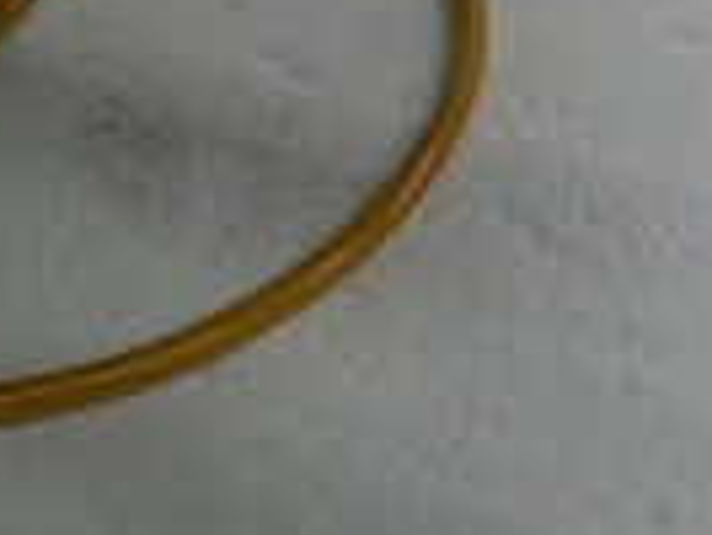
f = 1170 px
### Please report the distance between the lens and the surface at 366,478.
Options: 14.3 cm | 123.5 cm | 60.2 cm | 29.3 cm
14.3 cm

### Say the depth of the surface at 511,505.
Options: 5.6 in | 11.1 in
5.6 in

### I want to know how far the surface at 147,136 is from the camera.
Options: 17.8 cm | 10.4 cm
17.8 cm

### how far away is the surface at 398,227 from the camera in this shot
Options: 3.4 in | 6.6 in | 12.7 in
6.6 in

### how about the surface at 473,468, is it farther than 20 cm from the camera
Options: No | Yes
No

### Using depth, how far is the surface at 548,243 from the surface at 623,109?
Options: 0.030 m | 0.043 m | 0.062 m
0.030 m

